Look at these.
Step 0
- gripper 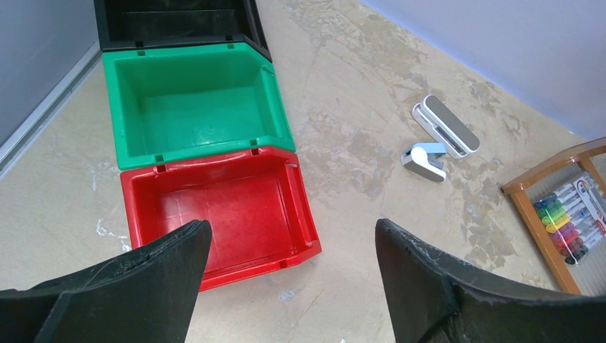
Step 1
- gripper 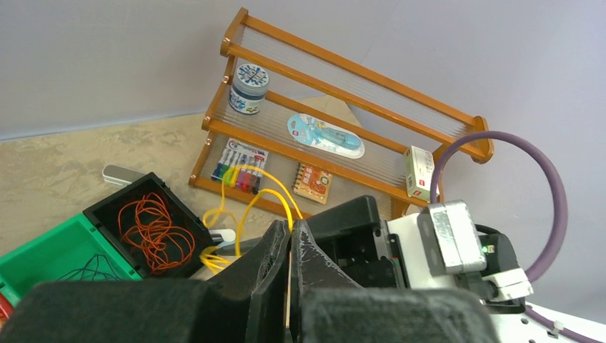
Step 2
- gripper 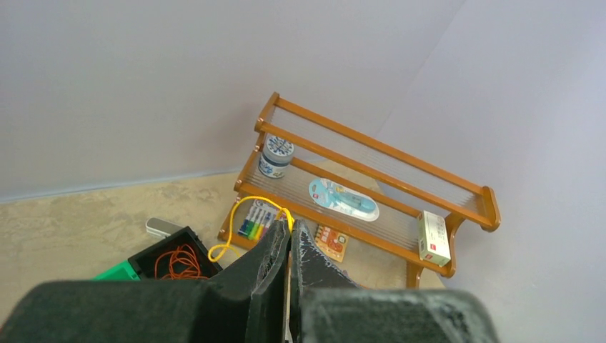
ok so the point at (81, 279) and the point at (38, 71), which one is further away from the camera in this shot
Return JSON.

{"answer": "point at (81, 279)"}

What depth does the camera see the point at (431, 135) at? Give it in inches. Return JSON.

{"answer_in": 33.5}

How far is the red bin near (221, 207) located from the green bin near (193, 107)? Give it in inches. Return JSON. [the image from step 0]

{"answer_in": 5.2}

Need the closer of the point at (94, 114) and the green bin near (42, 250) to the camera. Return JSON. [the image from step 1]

{"answer": "green bin near (42, 250)"}

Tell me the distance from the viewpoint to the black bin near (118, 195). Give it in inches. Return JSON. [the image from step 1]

{"answer_in": 19.4}

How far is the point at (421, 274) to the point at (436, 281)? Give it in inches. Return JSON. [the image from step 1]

{"answer_in": 0.5}

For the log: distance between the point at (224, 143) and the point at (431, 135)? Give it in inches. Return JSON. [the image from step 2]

{"answer_in": 22.0}

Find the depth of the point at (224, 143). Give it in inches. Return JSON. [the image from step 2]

{"answer_in": 29.3}

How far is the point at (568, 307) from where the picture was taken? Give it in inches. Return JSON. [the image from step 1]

{"answer_in": 25.1}

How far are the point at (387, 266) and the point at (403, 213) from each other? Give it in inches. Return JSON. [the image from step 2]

{"answer_in": 6.6}

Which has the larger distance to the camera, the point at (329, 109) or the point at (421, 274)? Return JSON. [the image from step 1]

{"answer": "point at (329, 109)"}

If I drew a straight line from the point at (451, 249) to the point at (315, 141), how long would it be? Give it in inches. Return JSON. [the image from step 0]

{"answer_in": 9.6}

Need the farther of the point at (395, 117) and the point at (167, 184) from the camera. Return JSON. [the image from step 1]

{"answer": "point at (167, 184)"}

